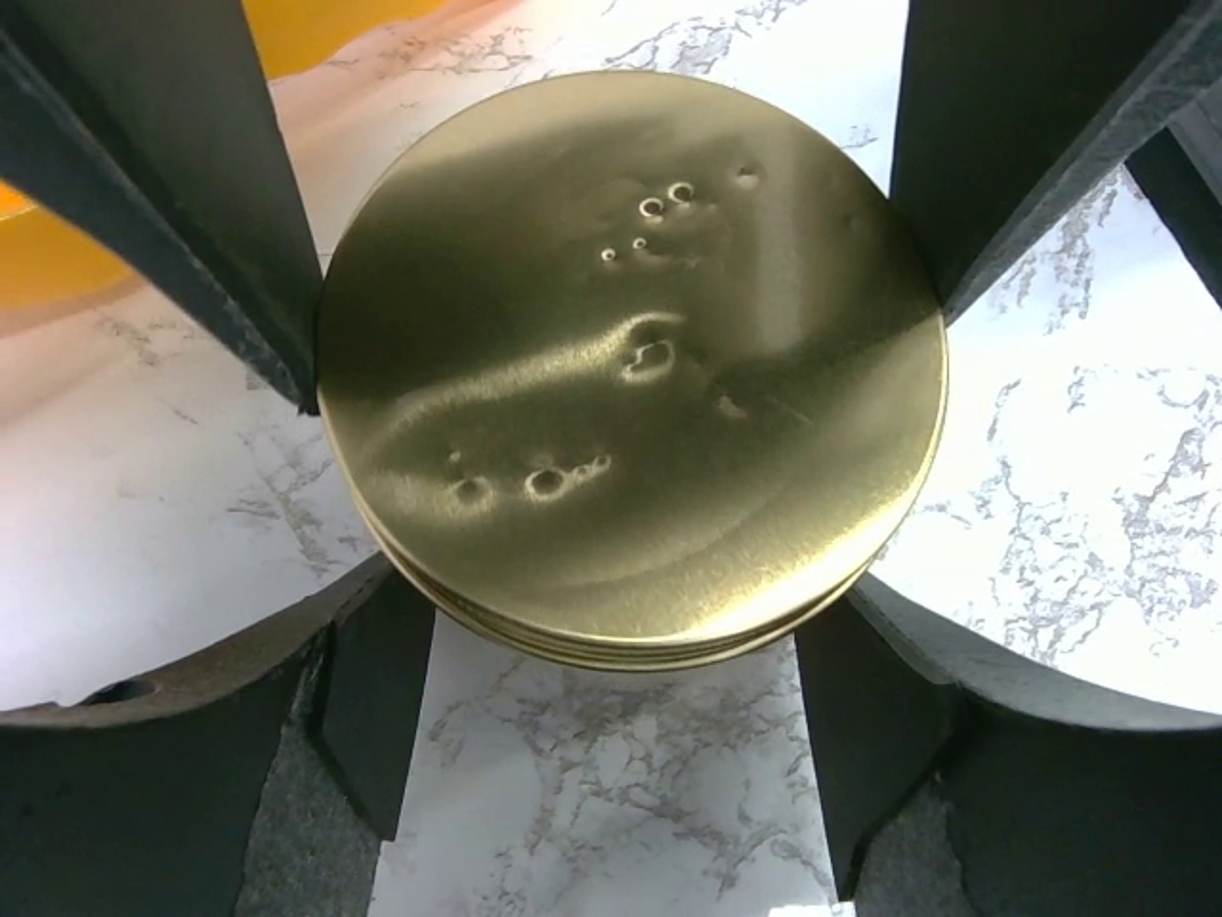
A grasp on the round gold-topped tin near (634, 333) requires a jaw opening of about 7.7 cm.
